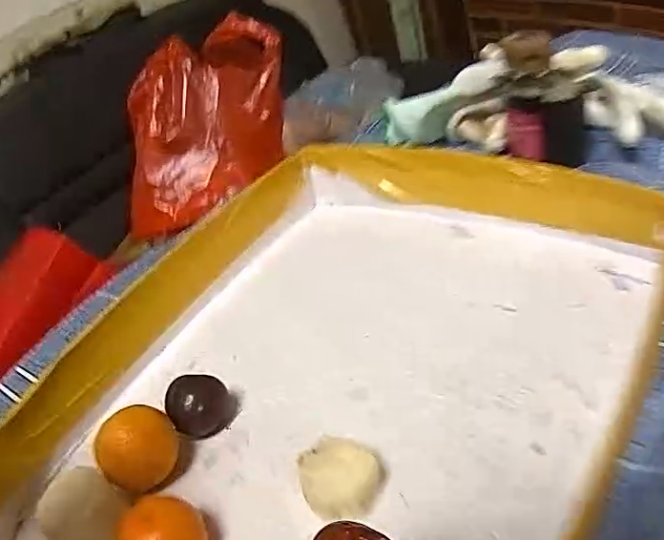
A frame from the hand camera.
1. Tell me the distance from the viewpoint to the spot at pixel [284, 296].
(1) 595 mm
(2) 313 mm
2
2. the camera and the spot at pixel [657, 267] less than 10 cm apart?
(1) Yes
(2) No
2
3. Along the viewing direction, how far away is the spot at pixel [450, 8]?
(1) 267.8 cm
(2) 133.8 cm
2
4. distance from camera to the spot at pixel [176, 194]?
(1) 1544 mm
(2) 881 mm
2
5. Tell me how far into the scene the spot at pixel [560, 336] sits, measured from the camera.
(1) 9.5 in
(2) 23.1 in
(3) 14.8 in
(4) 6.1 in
1
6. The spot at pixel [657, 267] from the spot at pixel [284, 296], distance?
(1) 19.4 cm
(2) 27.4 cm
1
